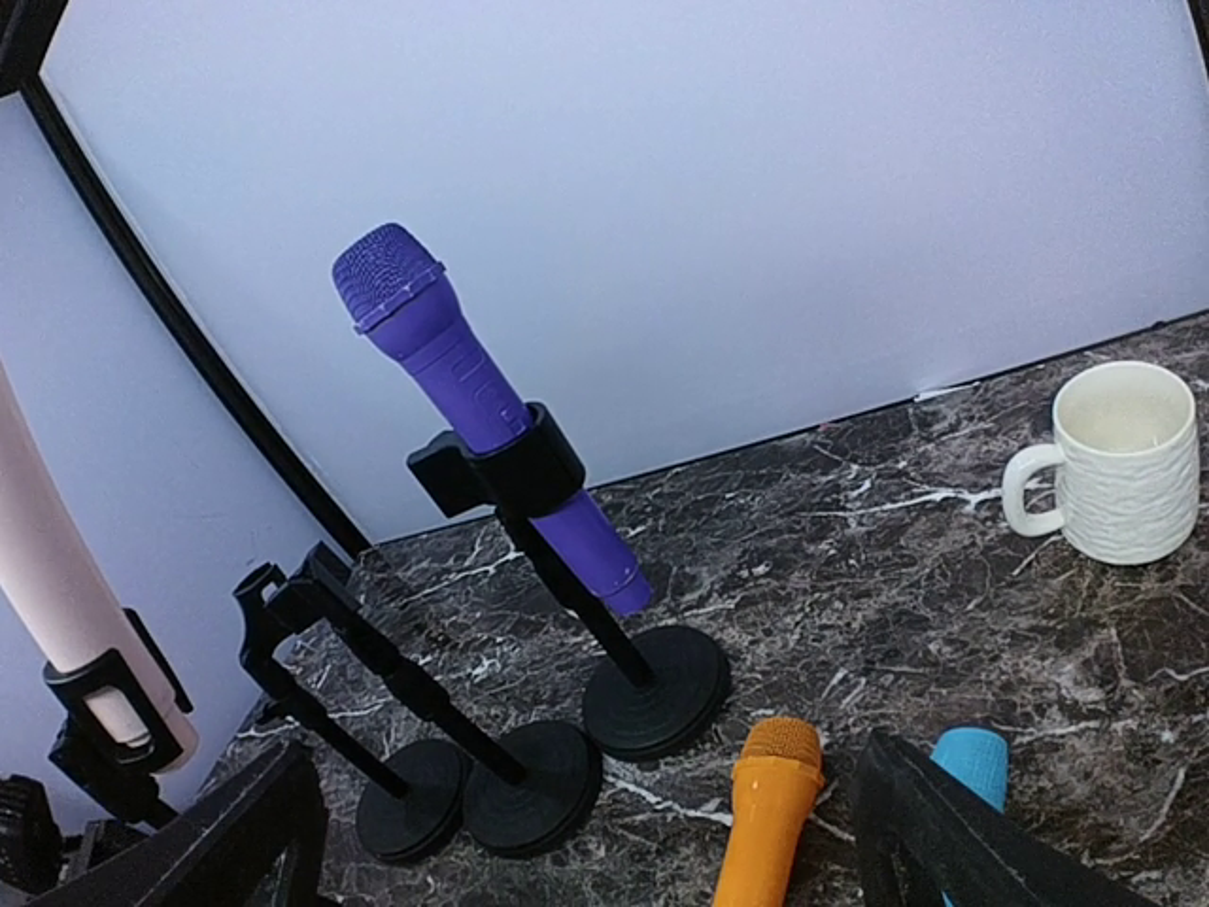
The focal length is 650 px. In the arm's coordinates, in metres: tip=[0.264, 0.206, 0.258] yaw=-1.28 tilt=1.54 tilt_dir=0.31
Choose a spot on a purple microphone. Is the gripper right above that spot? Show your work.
Purple microphone: pixel (463, 388)
Going straight down, the gripper lands: below the picture
Offset right in the picture ≈ -0.056 m
Offset up in the picture ≈ 0.204 m
Picture right, in the arm's axes = (cos(yaw), sin(yaw)) = (cos(-1.28), sin(-1.28)) = (0.287, -0.958)
Picture up, in the arm's axes = (-sin(yaw), cos(yaw)) = (0.958, 0.287)
Move = offset right * picture right + offset up * picture up = -0.056 * (0.287, -0.958) + 0.204 * (0.958, 0.287) = (0.179, 0.112) m
New position = tip + move = (0.264, 0.206) + (0.179, 0.112) = (0.443, 0.318) m
Distance to move = sqrt(0.179^2 + 0.112^2) = 0.211 m
Lined up (within 0.02 m)? 0.211 >= 0.02, so no
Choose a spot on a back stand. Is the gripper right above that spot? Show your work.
Back stand: pixel (656, 690)
Going straight down, the gripper lands: below the picture
Offset right in the picture ≈ -0.079 m
Offset up in the picture ≈ 0.234 m
Picture right, in the arm's axes = (cos(yaw), sin(yaw)) = (cos(-1.28), sin(-1.28)) = (0.287, -0.958)
Picture up, in the arm's axes = (-sin(yaw), cos(yaw)) = (0.958, 0.287)
Move = offset right * picture right + offset up * picture up = -0.079 * (0.287, -0.958) + 0.234 * (0.958, 0.287) = (0.201, 0.143) m
New position = tip + move = (0.264, 0.206) + (0.201, 0.143) = (0.465, 0.349) m
Distance to move = sqrt(0.201^2 + 0.143^2) = 0.247 m
Lined up (within 0.02 m)? 0.247 >= 0.02, so no
